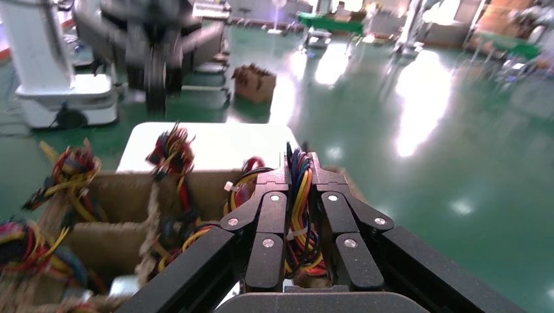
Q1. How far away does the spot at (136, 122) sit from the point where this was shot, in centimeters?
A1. Approx. 246.1 cm.

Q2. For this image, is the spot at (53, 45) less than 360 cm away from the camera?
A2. Yep.

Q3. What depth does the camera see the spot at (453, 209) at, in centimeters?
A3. Approx. 214.6 cm.

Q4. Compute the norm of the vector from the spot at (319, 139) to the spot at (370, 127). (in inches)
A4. Approx. 29.4 in.

